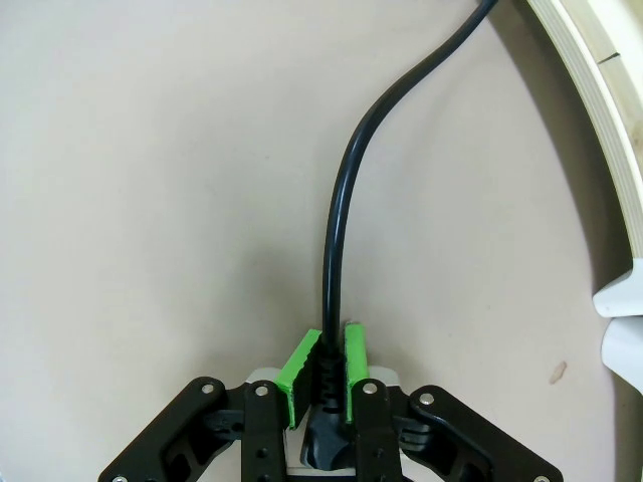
1. How far does the surface at (137, 64) lie from the point of view of this shot? Roughly is fine. Reply in plain English.
In this image, the depth of the surface at (137, 64) is roughly 0.15 meters.
2. How far does the surface at (45, 399) lie from the point of view of this shot? Roughly is fine. Reply in plain English.
In this image, the depth of the surface at (45, 399) is roughly 0.14 meters.
3. How far does the surface at (493, 200) lie from the point of view of this shot? Roughly is fine. Reply in plain English.
In this image, the depth of the surface at (493, 200) is roughly 0.17 meters.
4. How far does the surface at (150, 173) lie from the point of view of this shot? Roughly is fine. Reply in plain English.
In this image, the depth of the surface at (150, 173) is roughly 0.15 meters.
5. How far does the surface at (250, 41) lie from the point of view of this shot? Roughly is fine. Reply in plain English.
In this image, the depth of the surface at (250, 41) is roughly 0.16 meters.
